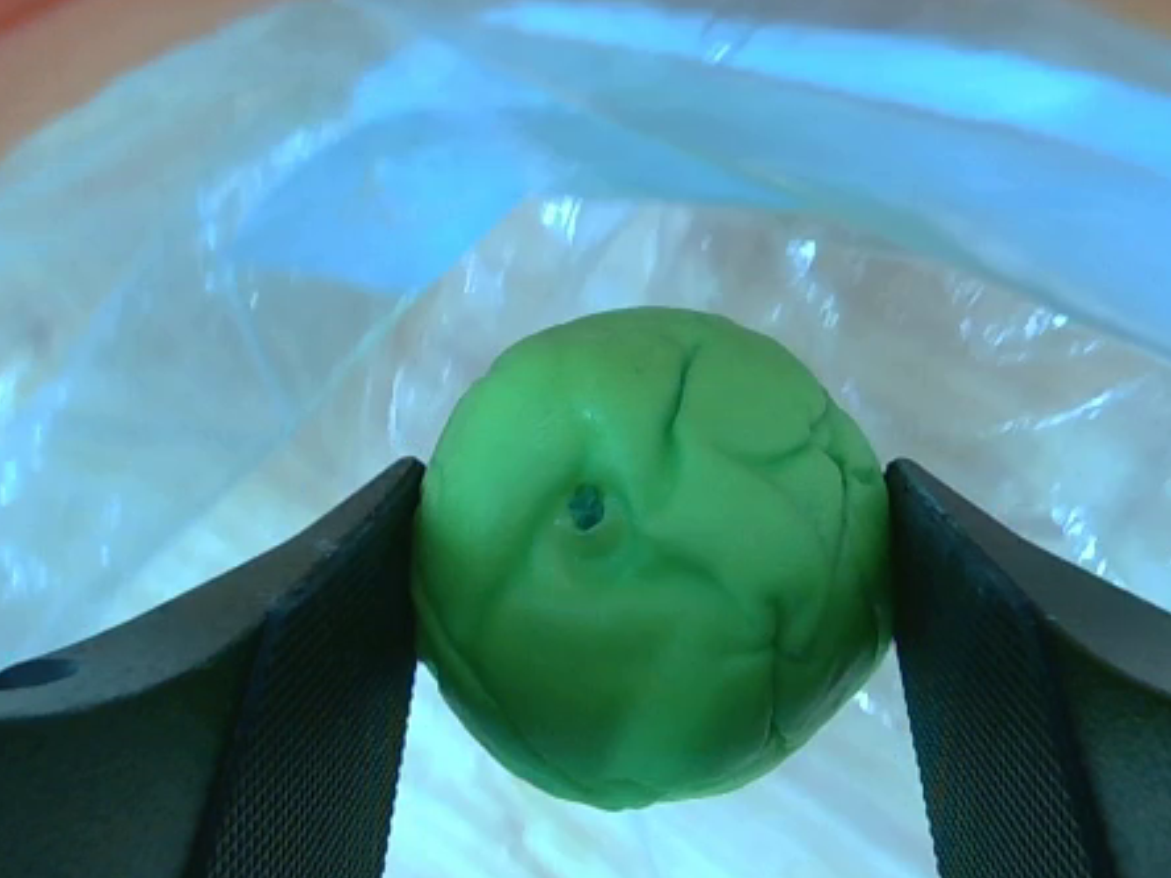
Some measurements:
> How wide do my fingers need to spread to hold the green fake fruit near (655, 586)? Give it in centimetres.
My estimate is 5.7 cm.
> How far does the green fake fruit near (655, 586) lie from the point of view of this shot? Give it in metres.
The depth is 0.112 m.
